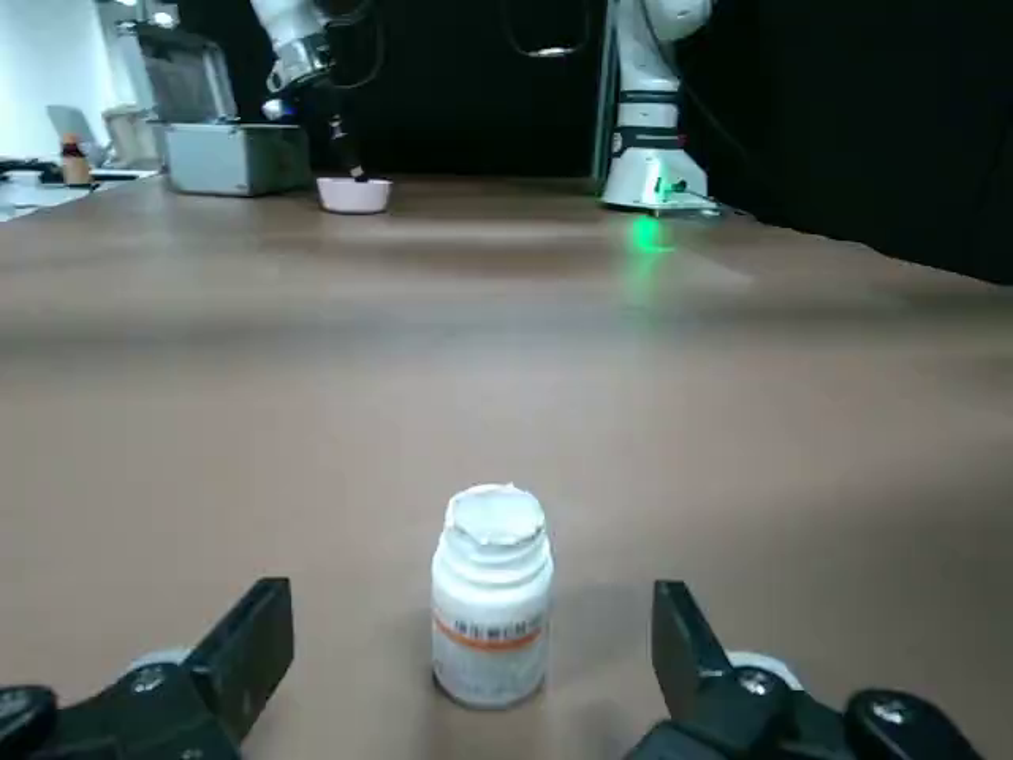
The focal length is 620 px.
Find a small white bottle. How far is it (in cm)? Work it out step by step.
Position in the image: (493, 619)
Edge pixels: (492, 483), (492, 708)
Span in the image = 708 − 483 = 225 px
Real span ≈ 6.3 cm
Depth = focal length × real span / span in the image = 620 × 6.3 / 225 = 17.4 cm
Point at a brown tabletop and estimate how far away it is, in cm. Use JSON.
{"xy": [208, 429], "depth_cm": 31.2}
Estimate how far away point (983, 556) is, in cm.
24.3
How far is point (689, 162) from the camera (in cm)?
114.4
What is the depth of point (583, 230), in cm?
92.2
